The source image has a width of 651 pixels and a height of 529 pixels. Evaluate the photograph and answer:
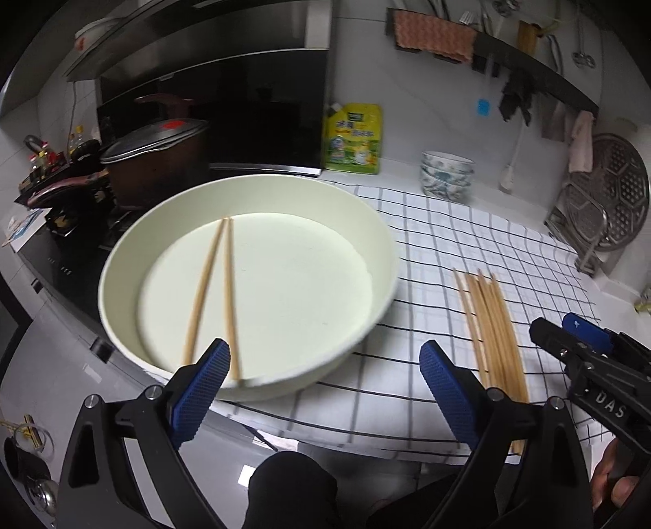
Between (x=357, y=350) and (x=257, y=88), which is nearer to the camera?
(x=357, y=350)

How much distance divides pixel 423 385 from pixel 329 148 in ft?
1.74

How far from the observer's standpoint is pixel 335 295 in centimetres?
24.5

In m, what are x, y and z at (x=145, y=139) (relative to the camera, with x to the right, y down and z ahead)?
(-0.245, -0.182, 0.238)

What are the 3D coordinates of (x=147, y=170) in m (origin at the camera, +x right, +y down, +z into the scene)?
(-0.243, -0.140, 0.257)

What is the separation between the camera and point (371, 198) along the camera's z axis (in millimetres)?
441

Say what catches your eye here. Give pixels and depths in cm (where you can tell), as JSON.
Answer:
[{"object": "dishcloth rail", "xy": [508, 49]}, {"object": "black hob", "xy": [65, 252]}, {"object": "lidded pot", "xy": [155, 158], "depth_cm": 25.1}]

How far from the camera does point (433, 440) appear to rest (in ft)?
0.51

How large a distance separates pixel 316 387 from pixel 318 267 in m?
0.13

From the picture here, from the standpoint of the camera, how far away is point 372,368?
0.693ft

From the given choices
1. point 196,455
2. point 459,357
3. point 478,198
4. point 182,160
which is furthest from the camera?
point 196,455

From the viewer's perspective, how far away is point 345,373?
205mm

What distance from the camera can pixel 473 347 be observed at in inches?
9.02

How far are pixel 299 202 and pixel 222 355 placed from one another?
0.873ft

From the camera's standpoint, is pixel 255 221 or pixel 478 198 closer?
pixel 255 221

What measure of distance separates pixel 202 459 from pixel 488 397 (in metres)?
0.98

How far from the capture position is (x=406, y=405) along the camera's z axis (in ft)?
0.60

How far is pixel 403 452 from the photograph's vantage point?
0.505 ft
